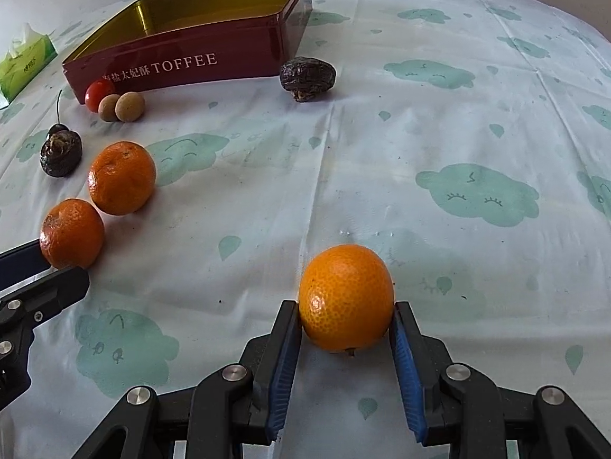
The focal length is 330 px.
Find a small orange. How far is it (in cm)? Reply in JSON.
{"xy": [346, 297], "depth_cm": 10.5}
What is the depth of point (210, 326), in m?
0.127
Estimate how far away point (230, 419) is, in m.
0.062
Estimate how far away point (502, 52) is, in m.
0.268
